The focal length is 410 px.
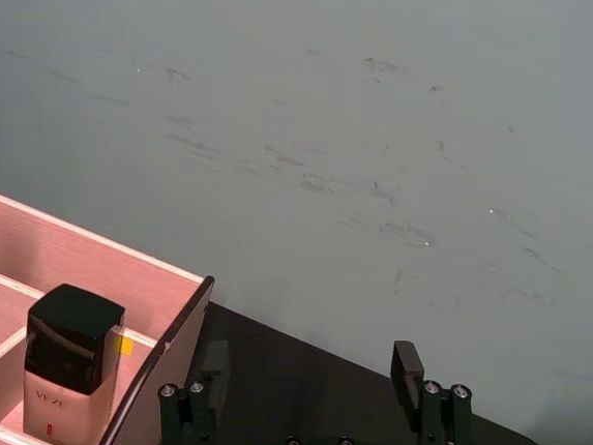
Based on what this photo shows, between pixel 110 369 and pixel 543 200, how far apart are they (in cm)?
35.4

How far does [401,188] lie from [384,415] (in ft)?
0.710

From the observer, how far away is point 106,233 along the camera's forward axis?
1.532 ft

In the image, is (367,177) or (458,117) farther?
(367,177)

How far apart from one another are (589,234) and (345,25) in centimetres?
27.5

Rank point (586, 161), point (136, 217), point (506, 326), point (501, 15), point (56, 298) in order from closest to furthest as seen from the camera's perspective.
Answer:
point (56, 298) < point (501, 15) < point (586, 161) < point (506, 326) < point (136, 217)

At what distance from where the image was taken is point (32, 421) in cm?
21.5

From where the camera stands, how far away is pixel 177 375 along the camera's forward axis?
0.262 m

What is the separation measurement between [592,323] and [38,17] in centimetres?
60.2

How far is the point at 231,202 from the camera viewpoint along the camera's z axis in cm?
41.6

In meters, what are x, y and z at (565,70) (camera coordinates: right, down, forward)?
(0.204, -0.115, 0.309)

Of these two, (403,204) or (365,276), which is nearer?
(403,204)

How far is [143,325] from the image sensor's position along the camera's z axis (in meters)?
0.286

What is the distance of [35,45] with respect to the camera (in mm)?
397

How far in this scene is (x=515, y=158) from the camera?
341 mm

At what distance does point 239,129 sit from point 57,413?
0.266 meters

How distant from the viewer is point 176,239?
1.473 feet

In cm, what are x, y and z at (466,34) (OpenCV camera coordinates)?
(13.1, -14.5, 31.4)

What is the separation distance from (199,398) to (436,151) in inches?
11.58

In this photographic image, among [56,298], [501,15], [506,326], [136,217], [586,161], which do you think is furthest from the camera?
[136,217]

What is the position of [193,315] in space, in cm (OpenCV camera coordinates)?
(-6.1, 5.5, 24.0)

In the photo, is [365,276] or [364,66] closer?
[364,66]

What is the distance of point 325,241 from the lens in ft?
1.346
